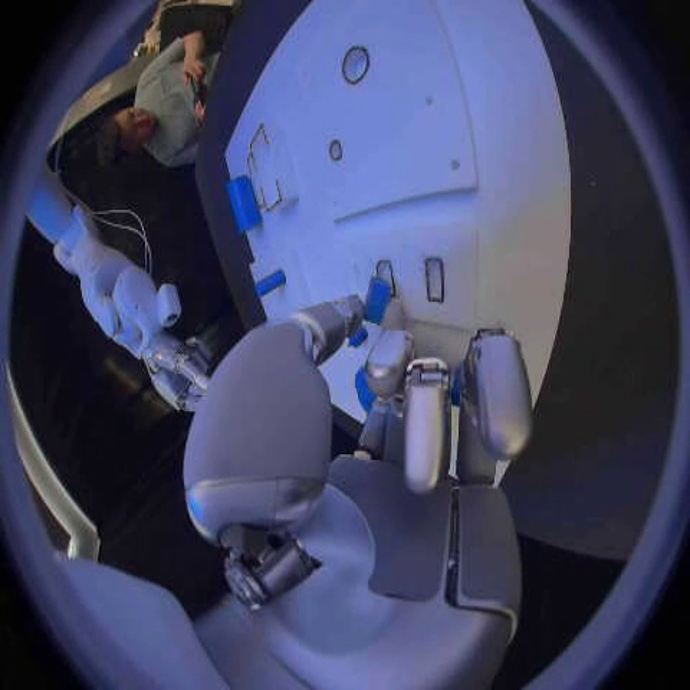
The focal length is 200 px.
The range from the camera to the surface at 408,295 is 13cm.
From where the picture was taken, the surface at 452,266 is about 10cm away.
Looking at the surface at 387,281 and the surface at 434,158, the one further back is the surface at 387,281.
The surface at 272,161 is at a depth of 14cm.
